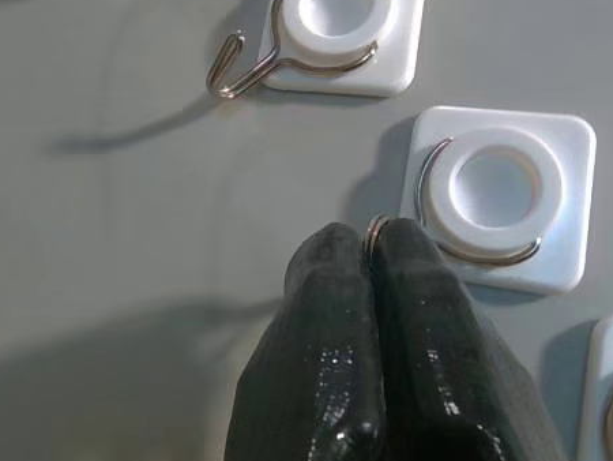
Point (72, 12) lies at roughly 17.3 centimetres from the camera.
Point (555, 139) lies at roughly 12.9 centimetres from the camera.
Point (115, 117) lies at roughly 16.2 centimetres from the camera.
